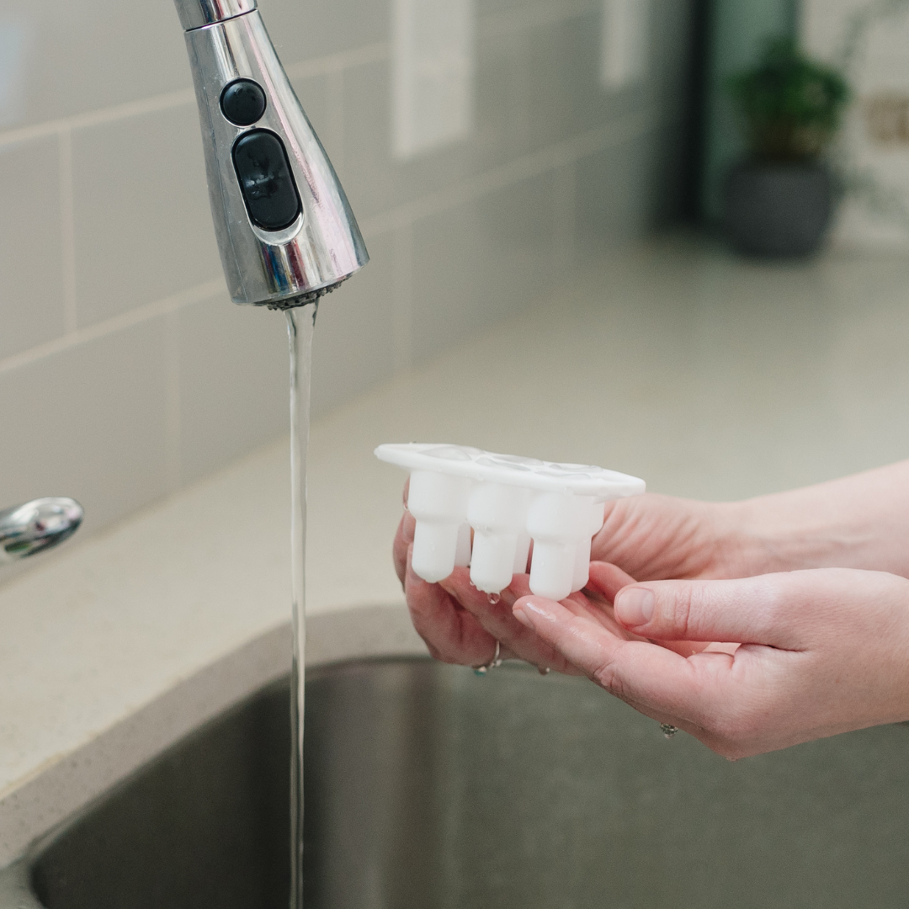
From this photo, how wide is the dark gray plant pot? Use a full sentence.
Side to side, the width of the dark gray plant pot is about 0.10 metres.
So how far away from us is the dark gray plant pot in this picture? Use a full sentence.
The camera's distance to the dark gray plant pot comes out to 1.85 metres.
